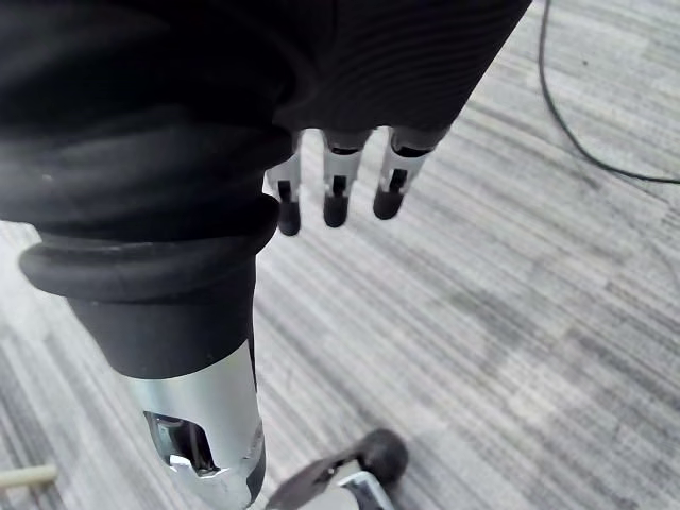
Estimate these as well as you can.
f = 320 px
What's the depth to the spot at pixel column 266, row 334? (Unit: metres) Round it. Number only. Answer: 0.49
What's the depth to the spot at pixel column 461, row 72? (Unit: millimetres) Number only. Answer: 77
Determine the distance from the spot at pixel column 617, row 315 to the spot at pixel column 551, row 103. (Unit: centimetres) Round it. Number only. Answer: 31
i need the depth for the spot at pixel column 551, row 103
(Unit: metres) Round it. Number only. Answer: 0.47
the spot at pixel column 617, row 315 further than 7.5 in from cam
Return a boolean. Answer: True
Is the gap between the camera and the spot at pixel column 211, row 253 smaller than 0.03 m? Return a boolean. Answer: False
